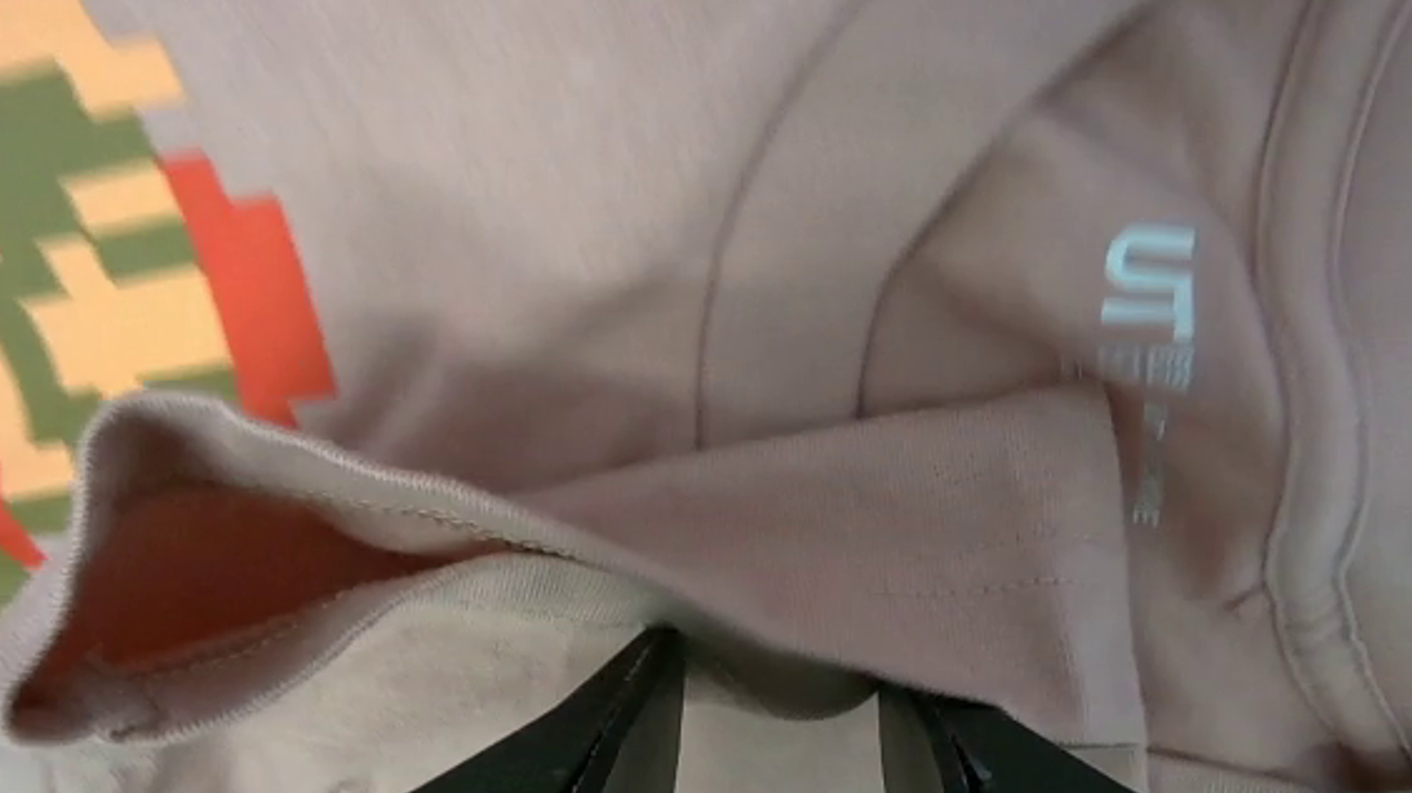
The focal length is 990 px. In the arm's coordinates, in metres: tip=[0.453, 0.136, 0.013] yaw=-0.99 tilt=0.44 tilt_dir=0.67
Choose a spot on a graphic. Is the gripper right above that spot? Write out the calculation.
Graphic: pixel (108, 296)
Going straight down, the gripper lands at: (775, 654)
Gap right in the picture: about -0.095 m
Gap up in the picture: about 0.053 m
Picture right, in the arm's axes = (cos(yaw), sin(yaw)) = (cos(-0.99), sin(-0.99)) = (0.549, -0.836)
Picture up, in the arm's axes = (-sin(yaw), cos(yaw)) = (0.836, 0.549)
Move = gap right * picture right + gap up * picture up = -0.095 * (0.549, -0.836) + 0.053 * (0.836, 0.549) = (-0.008, 0.109) m
Target = tip + move = (0.453, 0.136) + (-0.008, 0.109) = (0.445, 0.245) m
Distance to move = sqrt((-0.008)^2 + 0.109^2) = 0.109 m
Lined up (within 0.02 m)? 0.109 >= 0.02, so no
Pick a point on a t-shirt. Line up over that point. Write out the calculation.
T-shirt: pixel (809, 509)
Going straight down, the gripper lands at: (775, 654)
Gap right in the picture: about 0.005 m
Gap up in the picture: about 0.026 m
Picture right, in the arm's axes = (cos(yaw), sin(yaw)) = (cos(-0.99), sin(-0.99)) = (0.549, -0.836)
Picture up, in the arm's axes = (-sin(yaw), cos(yaw)) = (0.836, 0.549)
Move = gap right * picture right + gap up * picture up = 0.005 * (0.549, -0.836) + 0.026 * (0.836, 0.549) = (0.024, 0.010) m
Target = tip + move = (0.453, 0.136) + (0.024, 0.010) = (0.477, 0.146) m
Distance to move = sqrt(0.024^2 + 0.010^2) = 0.026 m
Already lined up (within 0.02 m)? 0.026 >= 0.02, so no
